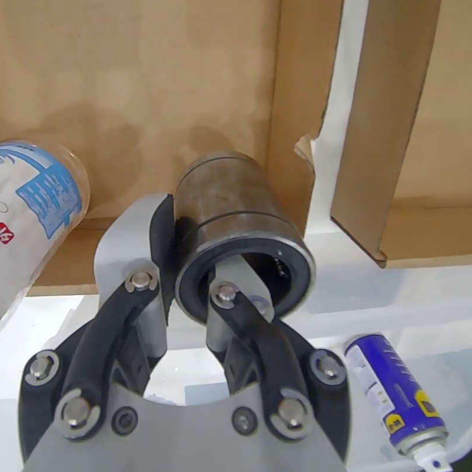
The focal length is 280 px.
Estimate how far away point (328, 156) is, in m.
0.193
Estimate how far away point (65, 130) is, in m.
0.178
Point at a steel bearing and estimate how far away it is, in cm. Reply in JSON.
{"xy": [232, 203], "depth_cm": 11.8}
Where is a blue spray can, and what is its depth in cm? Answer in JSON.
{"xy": [391, 397], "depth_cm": 22.1}
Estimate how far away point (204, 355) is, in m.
0.283
